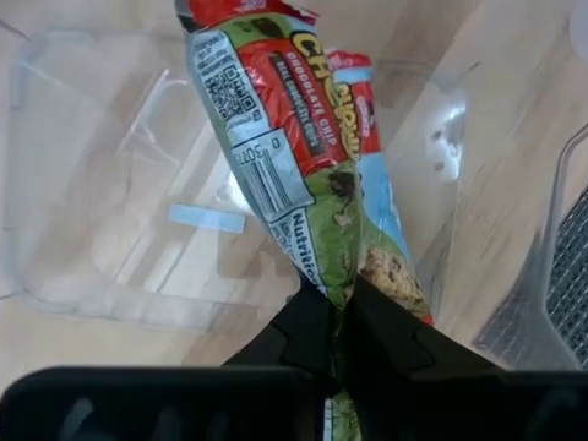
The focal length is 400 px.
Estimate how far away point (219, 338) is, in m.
0.21
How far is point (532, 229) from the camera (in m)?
0.20
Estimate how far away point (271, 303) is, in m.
0.20
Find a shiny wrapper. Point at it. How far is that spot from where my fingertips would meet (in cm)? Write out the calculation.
Where the fingertips would meet: pixel (338, 293), depth ≈ 11.0 cm
Shiny wrapper: pixel (299, 159), depth ≈ 8.3 cm
Ahead = object depth - fingertip depth = 8.3 - 11.0 = -2.7 cm
Right of the fingertips ≈ -1.1 cm
Down from the fingertips ≈ -3.3 cm
Distance = sqrt(ahead^2 + right^2 + down^2) = sqrt((-2.7)^2 + (-1.1)^2 + (-3.3)^2) = 4.4 cm
